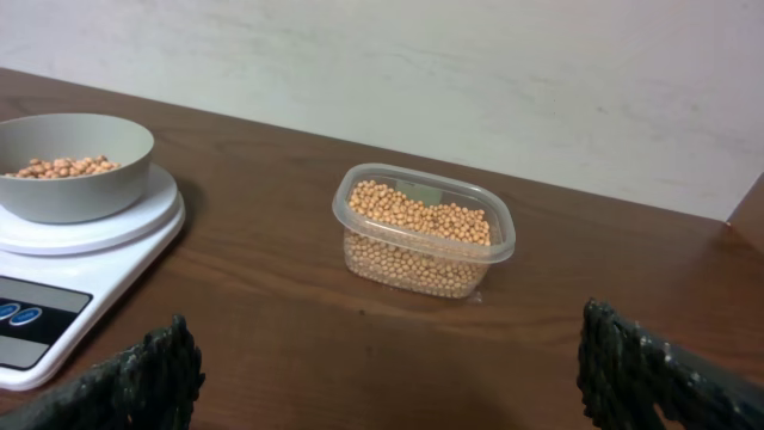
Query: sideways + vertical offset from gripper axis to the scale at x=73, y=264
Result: 224 mm to the left, 80 mm down.
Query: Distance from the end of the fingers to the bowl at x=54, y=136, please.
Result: Roughly 384 mm.
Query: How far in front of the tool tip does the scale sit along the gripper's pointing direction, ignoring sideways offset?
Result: Roughly 166 mm.
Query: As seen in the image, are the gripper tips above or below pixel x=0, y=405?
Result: Above.
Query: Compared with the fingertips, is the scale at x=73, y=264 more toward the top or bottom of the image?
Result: Top.
